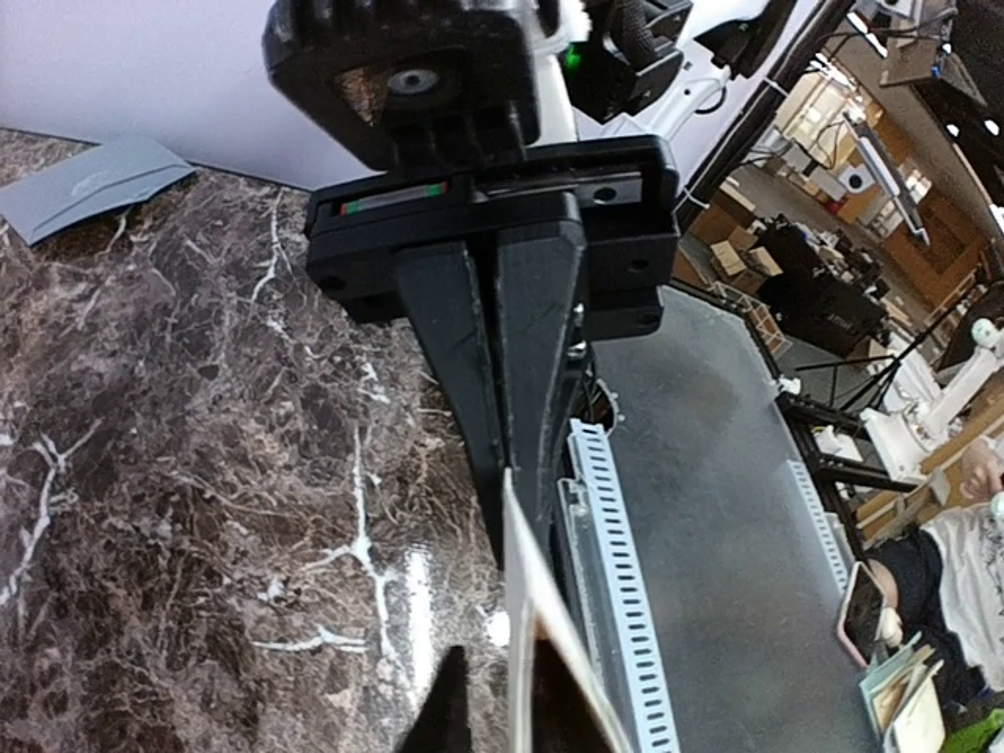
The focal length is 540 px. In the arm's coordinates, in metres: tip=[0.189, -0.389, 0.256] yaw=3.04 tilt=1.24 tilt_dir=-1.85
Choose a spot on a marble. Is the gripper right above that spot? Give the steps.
Marble: at (245, 557)
Spot straight below the gripper: (313, 743)
Offset right in the picture ≈ -0.059 m
Offset up in the picture ≈ 0.108 m
Picture right, in the arm's axes = (cos(yaw), sin(yaw)) = (cos(3.04), sin(3.04)) = (-0.995, 0.101)
Picture up, in the arm's axes = (-sin(yaw), cos(yaw)) = (-0.101, -0.995)
Move = offset right · picture right + offset up · picture up = -0.059 · (-0.995, 0.101) + 0.108 · (-0.101, -0.995) = (0.048, -0.113) m
Target = tip + move = (0.189, -0.389) + (0.048, -0.113) = (0.237, -0.502) m
Length of the move = √(0.048² + (-0.113)²) = 0.123 m
Lined up (within 0.02 m)? 0.123 ≥ 0.02, so no
